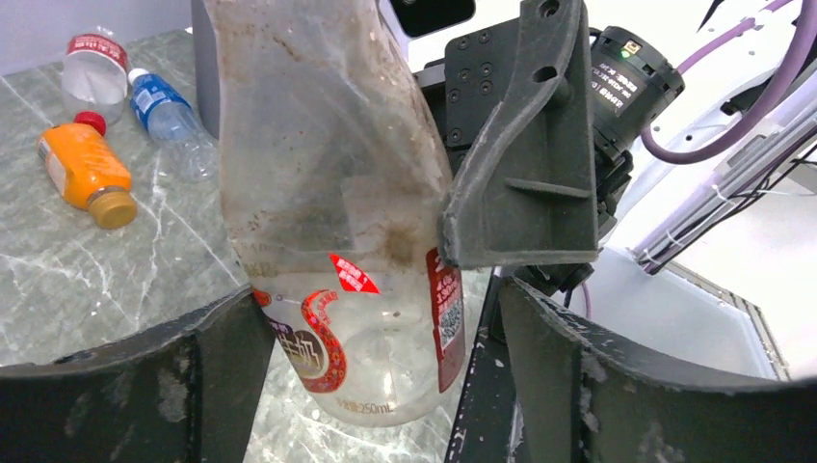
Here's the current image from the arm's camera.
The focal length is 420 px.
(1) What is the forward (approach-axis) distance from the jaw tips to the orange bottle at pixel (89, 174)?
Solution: 0.233 m
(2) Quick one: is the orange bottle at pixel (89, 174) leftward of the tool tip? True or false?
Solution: true
